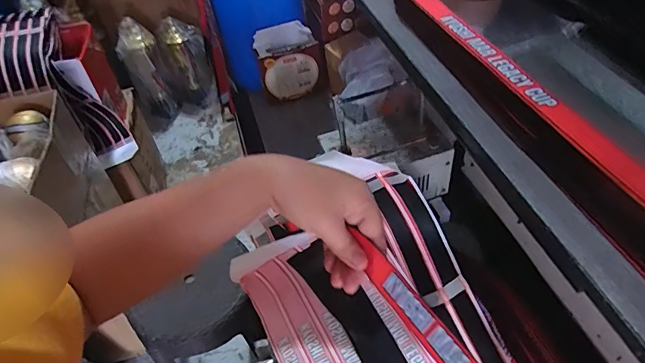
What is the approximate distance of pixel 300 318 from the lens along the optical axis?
0.605 m

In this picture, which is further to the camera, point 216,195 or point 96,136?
point 96,136

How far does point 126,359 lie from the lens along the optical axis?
4.469ft

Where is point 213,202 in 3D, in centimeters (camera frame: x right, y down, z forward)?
(-9.2, 1.8, 37.0)

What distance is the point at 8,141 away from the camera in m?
1.111

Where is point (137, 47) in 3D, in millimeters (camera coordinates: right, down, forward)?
(-806, -582, 1900)

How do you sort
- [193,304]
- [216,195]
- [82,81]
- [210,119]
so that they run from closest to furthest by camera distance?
[216,195], [193,304], [82,81], [210,119]

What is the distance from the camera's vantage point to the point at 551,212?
0.346m

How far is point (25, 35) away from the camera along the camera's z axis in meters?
1.281

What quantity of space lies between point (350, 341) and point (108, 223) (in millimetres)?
346

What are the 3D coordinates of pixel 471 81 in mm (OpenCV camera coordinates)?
(159, -106, 465)

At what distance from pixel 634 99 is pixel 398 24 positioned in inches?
10.81

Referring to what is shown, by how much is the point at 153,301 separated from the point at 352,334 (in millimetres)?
608

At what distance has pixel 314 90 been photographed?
92.8 cm

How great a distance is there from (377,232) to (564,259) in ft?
0.459

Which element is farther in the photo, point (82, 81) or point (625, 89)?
point (82, 81)

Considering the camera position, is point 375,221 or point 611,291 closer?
point 611,291

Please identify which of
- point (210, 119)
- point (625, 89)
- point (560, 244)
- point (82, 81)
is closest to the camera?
point (560, 244)

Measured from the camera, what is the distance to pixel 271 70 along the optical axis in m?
0.868

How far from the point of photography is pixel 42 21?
4.322 ft

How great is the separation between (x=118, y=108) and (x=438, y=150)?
1.387 meters

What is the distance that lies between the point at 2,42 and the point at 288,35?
3.443ft

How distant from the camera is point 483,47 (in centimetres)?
44.0
